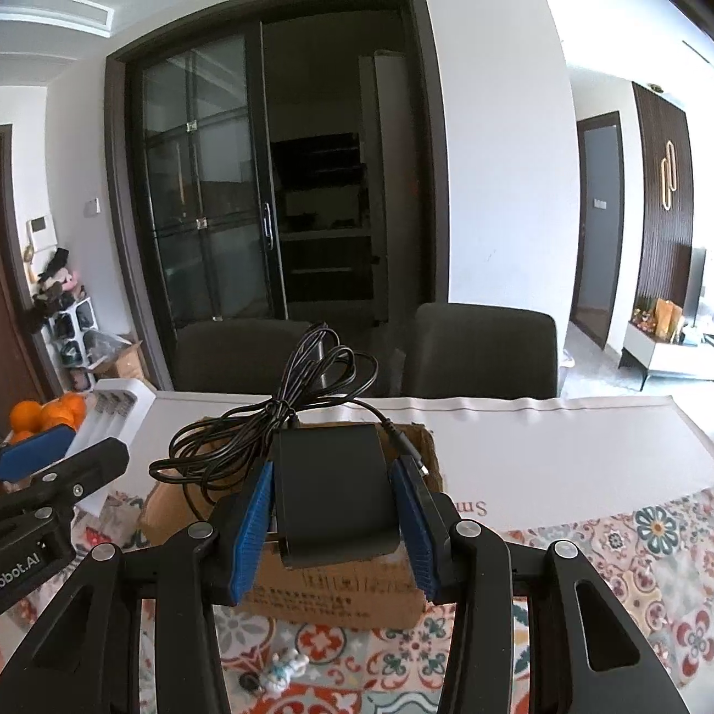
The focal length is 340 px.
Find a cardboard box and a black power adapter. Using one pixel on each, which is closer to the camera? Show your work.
Cardboard box: at (374, 593), depth: about 21.0 cm
Black power adapter: at (331, 469), depth: about 11.2 cm
Compare the depths: 11.2 < 21.0
Answer: black power adapter
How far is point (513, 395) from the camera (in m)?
0.718
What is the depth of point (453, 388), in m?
0.759
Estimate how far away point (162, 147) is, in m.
1.225
